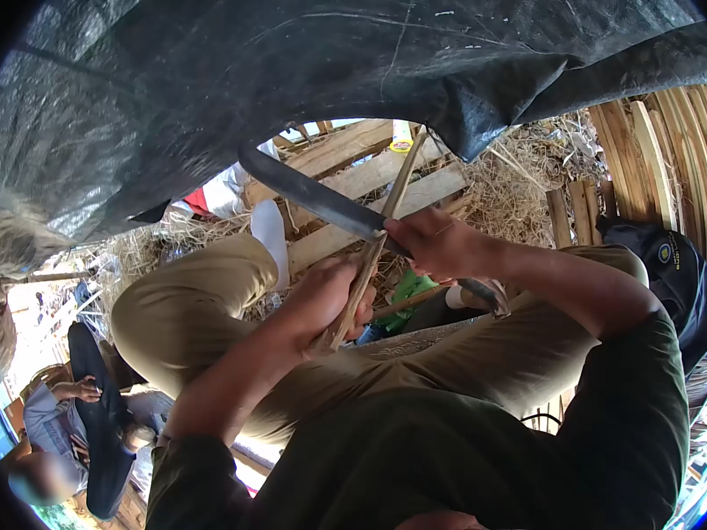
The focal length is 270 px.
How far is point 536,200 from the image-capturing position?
3.146ft

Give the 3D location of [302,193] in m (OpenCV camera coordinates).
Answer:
(-0.061, -0.086, 0.313)

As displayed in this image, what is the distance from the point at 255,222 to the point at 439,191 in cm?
54.0

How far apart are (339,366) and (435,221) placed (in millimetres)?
287

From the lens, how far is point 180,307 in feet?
1.083

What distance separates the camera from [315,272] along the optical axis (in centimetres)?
25.9

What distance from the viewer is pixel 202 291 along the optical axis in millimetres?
380

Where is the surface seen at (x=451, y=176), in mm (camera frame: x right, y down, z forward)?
(278, -254, 715)

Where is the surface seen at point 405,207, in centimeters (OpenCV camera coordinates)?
(14.5, -16.3, 74.6)

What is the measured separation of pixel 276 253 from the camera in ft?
2.412

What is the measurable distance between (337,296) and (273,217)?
0.575 metres

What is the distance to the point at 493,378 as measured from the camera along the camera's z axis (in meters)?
0.347

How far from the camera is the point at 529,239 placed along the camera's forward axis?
3.363 ft

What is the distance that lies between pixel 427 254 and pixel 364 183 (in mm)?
540

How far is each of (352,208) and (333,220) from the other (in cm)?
2.6

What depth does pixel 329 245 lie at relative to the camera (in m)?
0.765

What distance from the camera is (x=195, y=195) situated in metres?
0.624
